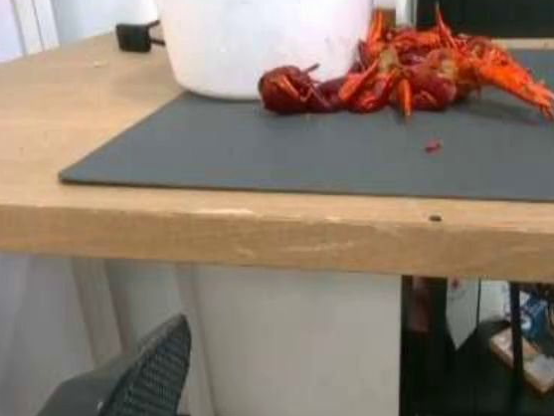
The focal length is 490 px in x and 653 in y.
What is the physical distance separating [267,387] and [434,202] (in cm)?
95.7

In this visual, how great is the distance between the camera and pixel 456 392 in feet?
3.766

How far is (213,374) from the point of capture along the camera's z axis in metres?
1.170

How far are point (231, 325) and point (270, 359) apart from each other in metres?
0.107

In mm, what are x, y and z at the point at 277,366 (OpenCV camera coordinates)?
(0, 278, 1125)

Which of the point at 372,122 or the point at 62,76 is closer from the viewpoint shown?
the point at 372,122

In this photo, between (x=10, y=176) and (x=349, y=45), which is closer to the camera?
(x=10, y=176)

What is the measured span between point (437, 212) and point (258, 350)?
923mm

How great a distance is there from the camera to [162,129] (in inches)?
15.23

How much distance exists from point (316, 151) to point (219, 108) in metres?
0.126

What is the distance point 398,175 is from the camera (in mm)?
282

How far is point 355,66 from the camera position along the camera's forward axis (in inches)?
17.66

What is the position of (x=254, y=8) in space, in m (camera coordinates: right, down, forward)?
(-0.017, -0.117, 0.402)

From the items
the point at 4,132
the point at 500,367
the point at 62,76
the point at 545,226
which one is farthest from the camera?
the point at 500,367

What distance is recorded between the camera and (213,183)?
11.57 inches

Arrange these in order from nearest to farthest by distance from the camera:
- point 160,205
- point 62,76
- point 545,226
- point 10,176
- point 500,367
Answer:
point 545,226
point 160,205
point 10,176
point 62,76
point 500,367

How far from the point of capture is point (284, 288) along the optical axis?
1.063 m

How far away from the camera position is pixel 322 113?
39.2 centimetres

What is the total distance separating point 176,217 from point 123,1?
2.602 ft

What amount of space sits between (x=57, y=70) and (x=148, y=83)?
0.520ft

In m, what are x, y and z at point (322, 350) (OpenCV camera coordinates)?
(0.103, 0.243, 1.084)

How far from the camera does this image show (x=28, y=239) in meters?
0.302

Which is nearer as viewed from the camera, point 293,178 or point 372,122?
point 293,178
